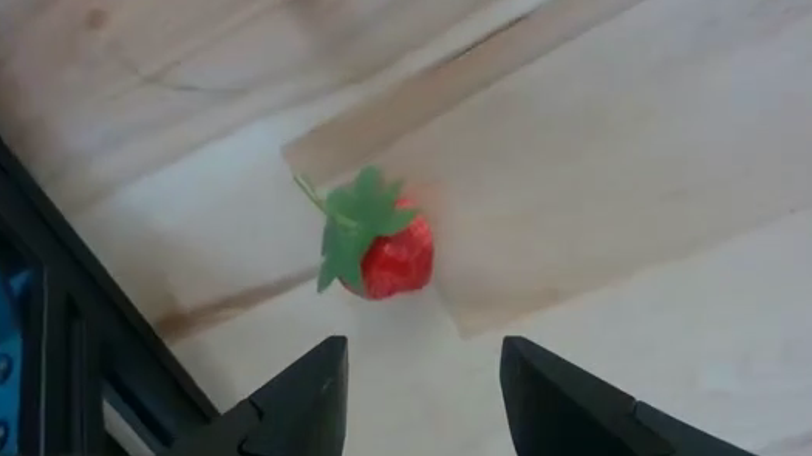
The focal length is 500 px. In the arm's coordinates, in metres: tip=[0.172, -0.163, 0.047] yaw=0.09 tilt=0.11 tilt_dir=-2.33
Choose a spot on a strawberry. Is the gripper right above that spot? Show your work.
Strawberry: at (376, 229)
Where the gripper would land: (435, 260)
Offset right in the image ≈ -0.018 m
Offset up in the image ≈ 0.012 m
Image right, in the arm's axes = (cos(yaw), sin(yaw)) = (cos(0.09), sin(0.09)) = (0.996, 0.090)
Image up, in the arm's axes = (-sin(yaw), cos(yaw)) = (-0.090, 0.996)
Move = offset right × image right + offset up × image up = -0.018 × (0.996, 0.090) + 0.012 × (-0.090, 0.996) = (-0.019, 0.010) m
Target = tip + move = (0.172, -0.163) + (-0.019, 0.010) = (0.153, -0.153) m
Length of the move = √((-0.019)² + 0.010²) = 0.021 m
Lined up (within 0.02 m)? 0.021 ≥ 0.02, so no
